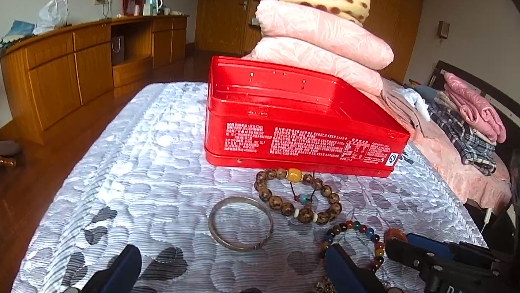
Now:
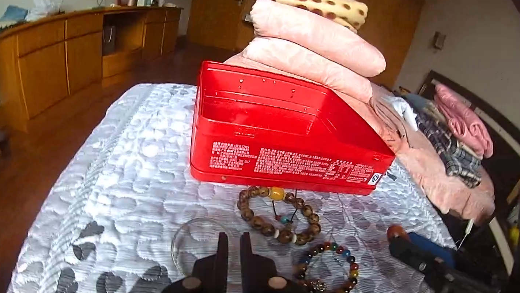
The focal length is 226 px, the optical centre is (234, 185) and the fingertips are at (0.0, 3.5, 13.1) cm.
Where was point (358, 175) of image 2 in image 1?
[375, 155]
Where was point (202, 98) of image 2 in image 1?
[214, 87]
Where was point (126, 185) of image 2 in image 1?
[141, 172]
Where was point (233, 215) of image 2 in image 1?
[250, 196]
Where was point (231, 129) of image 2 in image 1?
[244, 109]
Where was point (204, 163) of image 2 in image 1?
[218, 146]
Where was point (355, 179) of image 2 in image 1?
[373, 160]
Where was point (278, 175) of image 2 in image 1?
[294, 156]
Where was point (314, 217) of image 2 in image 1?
[334, 197]
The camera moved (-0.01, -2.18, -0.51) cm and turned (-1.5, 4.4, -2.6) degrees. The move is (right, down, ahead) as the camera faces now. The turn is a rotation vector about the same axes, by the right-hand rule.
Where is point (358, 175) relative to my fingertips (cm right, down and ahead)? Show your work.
In image 1: (375, 155)
Lens distortion: too large to triangulate
Depth by eye ~ 24.2 cm
Right of the camera ~ 14.9 cm
Down from the camera ~ -1.2 cm
From the fingertips = (right, down, depth) - fingertips = (14.9, -1.2, 24.2) - (0.0, 3.5, 13.1) = (14.9, -4.7, 11.1) cm
Between the fingers? no
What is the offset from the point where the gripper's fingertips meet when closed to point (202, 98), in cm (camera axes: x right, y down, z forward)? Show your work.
In image 1: (214, 87)
Lens distortion: too large to triangulate
Depth by eye ~ 22.1 cm
Right of the camera ~ -3.3 cm
Down from the camera ~ -9.1 cm
From the fingertips = (right, down, depth) - fingertips = (-3.3, -9.1, 22.1) - (0.0, 3.5, 13.1) = (-3.3, -12.6, 9.0) cm
Between the fingers? no
